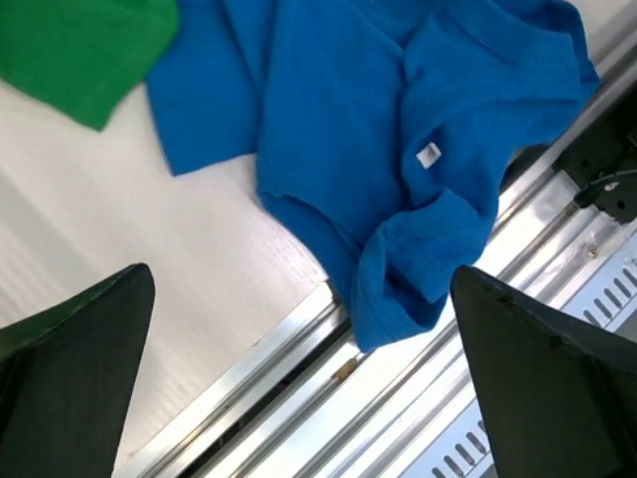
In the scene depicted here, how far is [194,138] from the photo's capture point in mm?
332

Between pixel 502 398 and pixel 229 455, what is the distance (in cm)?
25.2

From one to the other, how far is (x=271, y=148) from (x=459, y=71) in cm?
13.2

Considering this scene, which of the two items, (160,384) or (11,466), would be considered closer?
(11,466)

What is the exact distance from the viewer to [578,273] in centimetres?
37.1

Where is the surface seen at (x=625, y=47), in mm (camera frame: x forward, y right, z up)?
(396, 243, 151)

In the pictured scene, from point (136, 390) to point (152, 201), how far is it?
0.400 feet

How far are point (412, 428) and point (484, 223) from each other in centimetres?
14.6

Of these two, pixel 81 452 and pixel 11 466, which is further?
pixel 81 452

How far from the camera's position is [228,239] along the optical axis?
340mm

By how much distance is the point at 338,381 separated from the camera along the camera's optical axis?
343mm

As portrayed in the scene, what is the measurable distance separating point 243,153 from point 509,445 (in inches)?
10.42

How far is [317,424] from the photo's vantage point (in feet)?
1.108

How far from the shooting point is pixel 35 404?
8.8 cm

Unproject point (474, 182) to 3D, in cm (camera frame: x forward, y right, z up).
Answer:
(32.8, 10.0, 3.6)

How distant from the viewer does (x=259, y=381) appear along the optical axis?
1.105 ft

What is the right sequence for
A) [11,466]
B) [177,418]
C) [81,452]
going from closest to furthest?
[11,466]
[81,452]
[177,418]

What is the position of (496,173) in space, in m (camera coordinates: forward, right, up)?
(0.328, 0.114, 0.042)

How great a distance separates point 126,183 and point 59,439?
26.2 centimetres

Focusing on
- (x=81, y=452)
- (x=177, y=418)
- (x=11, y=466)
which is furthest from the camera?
(x=177, y=418)

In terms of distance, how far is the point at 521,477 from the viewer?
0.110 meters

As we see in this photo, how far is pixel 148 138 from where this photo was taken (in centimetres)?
34.0

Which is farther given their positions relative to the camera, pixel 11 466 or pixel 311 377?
pixel 311 377
